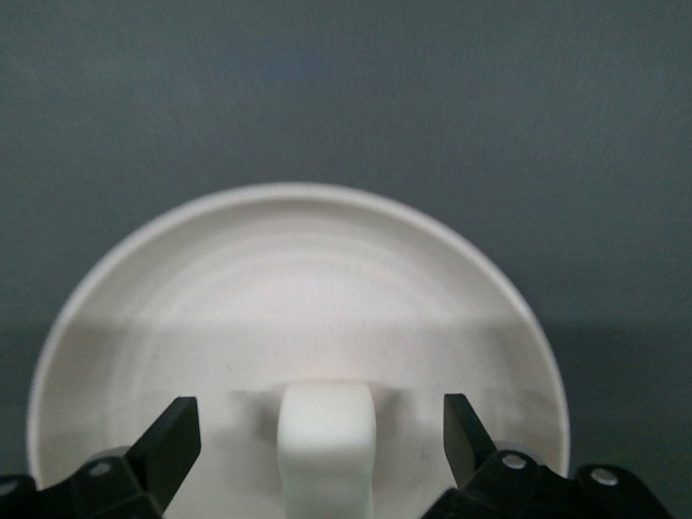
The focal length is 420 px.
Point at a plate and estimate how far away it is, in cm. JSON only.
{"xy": [257, 289], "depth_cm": 16.9}
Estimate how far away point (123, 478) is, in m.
0.10
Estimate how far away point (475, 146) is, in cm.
16.6
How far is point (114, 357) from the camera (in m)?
0.17
